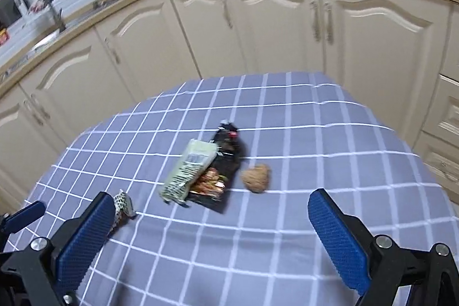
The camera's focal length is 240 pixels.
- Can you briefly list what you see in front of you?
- Table, checked cloth, snack packets, small brown lump, cabinets, gripper fingers
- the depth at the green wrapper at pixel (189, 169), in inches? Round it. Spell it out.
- nine inches
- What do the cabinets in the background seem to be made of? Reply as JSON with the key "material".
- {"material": "wood"}
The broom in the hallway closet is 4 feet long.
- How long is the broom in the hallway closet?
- The broom in the hallway closet is 4 feet long.
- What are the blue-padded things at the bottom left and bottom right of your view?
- Your gripper's fingers
